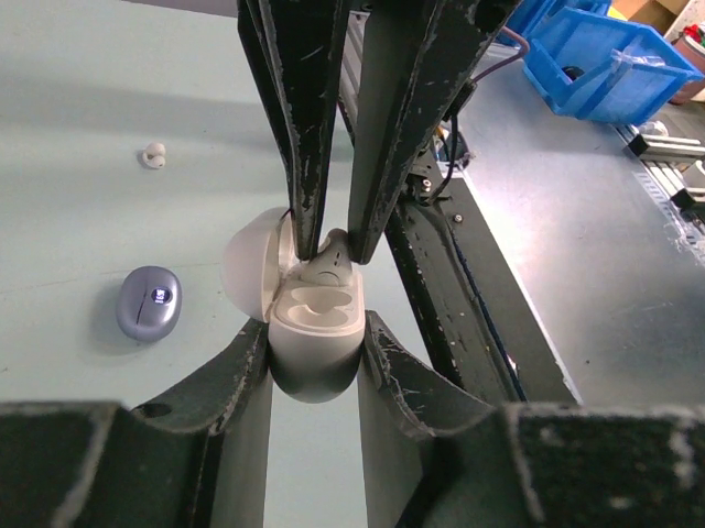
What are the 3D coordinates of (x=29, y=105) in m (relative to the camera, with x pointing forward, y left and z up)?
(0.461, 0.330, 0.163)

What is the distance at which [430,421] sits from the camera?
6.9 cm

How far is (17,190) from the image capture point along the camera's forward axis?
403 mm

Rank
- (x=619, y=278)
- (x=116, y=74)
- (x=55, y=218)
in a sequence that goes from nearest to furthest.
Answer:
(x=55, y=218) → (x=116, y=74) → (x=619, y=278)

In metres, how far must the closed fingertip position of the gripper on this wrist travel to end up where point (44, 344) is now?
0.294

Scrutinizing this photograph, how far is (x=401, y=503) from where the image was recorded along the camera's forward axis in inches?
2.40

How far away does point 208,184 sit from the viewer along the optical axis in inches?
18.96

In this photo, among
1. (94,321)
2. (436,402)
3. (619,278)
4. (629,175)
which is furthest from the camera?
(629,175)

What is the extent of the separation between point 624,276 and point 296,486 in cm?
48.9

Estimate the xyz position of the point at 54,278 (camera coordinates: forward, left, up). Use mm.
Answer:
(371, 243, -12)

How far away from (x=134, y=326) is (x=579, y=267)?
0.508m

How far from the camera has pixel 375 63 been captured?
0.127m

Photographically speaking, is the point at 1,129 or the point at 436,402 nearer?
the point at 436,402

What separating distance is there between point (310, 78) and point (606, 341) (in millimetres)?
536

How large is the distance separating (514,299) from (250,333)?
17.76 inches

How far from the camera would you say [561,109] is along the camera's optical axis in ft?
2.589

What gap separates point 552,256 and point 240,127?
0.405 meters

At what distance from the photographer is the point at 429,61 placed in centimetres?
10.4

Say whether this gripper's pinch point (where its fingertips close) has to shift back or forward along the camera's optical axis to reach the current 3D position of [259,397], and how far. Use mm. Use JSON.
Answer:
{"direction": "back", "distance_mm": 53}

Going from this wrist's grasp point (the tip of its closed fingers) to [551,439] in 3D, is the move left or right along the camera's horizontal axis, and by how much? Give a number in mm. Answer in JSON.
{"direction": "right", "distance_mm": 24}

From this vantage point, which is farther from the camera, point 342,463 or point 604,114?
point 604,114

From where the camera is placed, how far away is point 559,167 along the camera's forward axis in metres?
0.715

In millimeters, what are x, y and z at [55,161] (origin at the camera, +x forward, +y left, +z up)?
(434, 284, 98)

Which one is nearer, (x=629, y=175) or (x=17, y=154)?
(x=17, y=154)

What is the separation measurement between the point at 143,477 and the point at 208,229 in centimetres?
42.7

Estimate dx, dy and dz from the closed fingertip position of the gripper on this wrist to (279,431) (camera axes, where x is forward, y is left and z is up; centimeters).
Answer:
(21.4, 4.7, -11.1)

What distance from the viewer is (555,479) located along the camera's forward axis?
0.031 m
